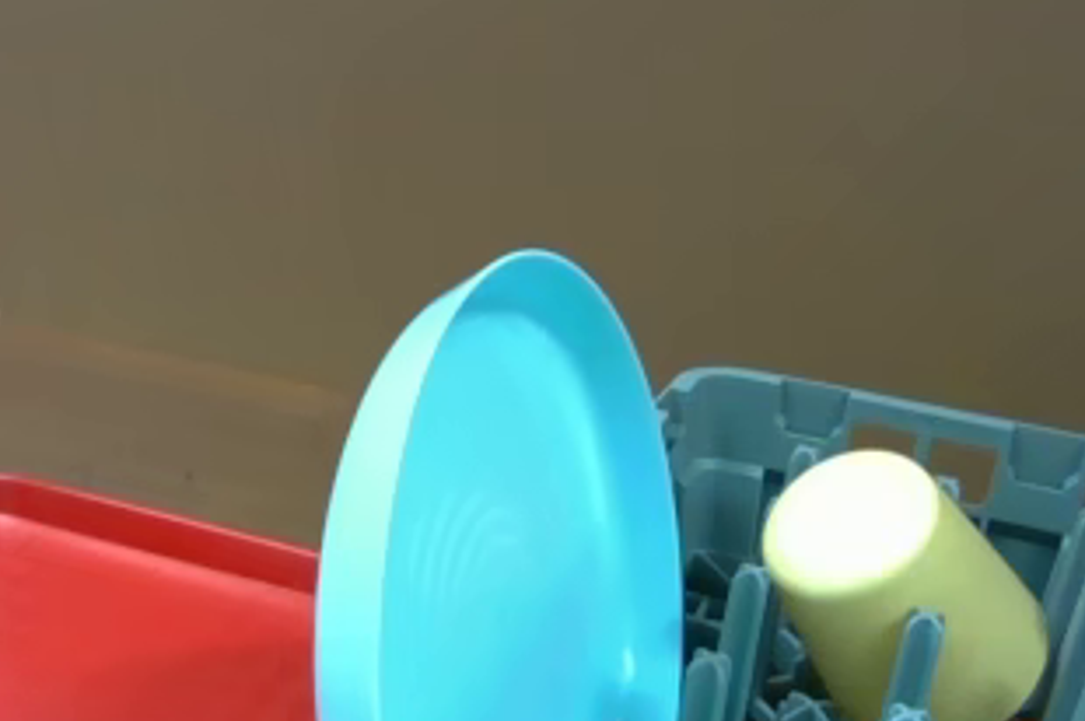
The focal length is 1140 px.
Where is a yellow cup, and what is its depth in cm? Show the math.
Position in the image: (876, 551)
Edges: (817, 666), (981, 535)
Size in the image = √((981 - 817)² + (666 - 535)²) = 210 px
True size ≈ 6.4 cm
Distance = focal length × true size / size in the image = 1140 × 6.4 / 210 = 34.7 cm
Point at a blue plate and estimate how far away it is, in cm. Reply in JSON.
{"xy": [495, 624], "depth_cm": 30.0}
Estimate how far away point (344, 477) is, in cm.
21.3
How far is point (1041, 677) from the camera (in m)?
0.370
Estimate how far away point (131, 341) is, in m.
0.752
